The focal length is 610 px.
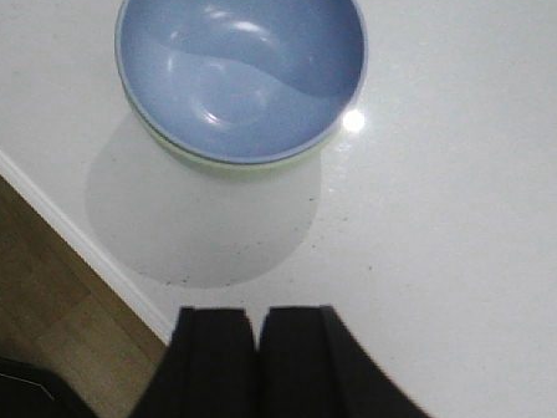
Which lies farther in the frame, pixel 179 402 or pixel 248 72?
pixel 248 72

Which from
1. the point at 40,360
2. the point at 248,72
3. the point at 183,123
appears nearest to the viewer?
the point at 183,123

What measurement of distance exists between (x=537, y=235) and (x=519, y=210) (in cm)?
1.8

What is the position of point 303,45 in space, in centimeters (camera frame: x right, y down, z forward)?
(1.5, -10.0, 37.2)

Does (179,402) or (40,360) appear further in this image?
(40,360)

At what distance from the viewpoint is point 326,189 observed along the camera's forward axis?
37.7 cm

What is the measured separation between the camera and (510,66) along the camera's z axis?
0.426 meters

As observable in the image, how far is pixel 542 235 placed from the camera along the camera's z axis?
1.240ft

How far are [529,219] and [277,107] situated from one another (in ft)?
0.545

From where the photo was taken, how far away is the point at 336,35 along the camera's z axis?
35.2cm

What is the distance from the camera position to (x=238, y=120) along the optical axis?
1.215 feet

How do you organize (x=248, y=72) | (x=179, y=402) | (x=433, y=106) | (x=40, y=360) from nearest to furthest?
(x=179, y=402) → (x=248, y=72) → (x=433, y=106) → (x=40, y=360)

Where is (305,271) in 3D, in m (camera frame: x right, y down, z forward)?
(0.015, 0.036, 0.355)

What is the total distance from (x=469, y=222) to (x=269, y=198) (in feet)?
0.397

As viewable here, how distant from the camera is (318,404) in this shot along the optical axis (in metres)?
0.091

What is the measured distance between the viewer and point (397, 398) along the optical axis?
0.088 m

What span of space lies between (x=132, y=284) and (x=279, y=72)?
15.6 cm

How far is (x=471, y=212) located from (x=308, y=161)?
10.3 cm

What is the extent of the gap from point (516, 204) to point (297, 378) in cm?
32.3

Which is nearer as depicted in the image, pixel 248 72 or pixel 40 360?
pixel 248 72

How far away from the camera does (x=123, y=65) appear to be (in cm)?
31.2

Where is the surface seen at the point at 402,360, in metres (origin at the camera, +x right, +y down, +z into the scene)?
(0.067, 0.082, 0.341)

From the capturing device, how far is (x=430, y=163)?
390mm
